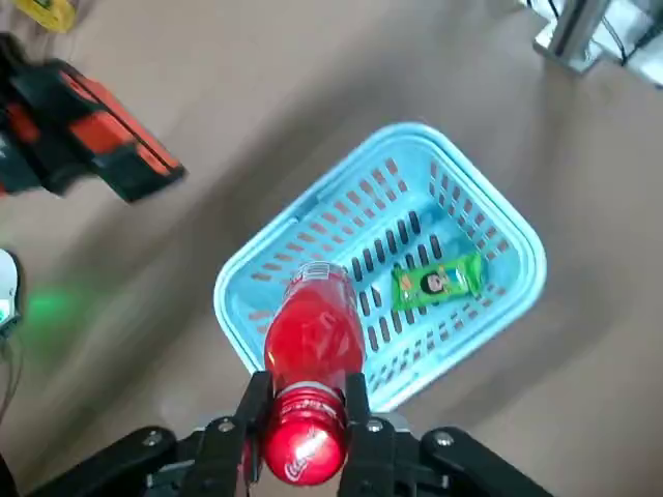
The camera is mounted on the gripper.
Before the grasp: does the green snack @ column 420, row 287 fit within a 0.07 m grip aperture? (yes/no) Yes
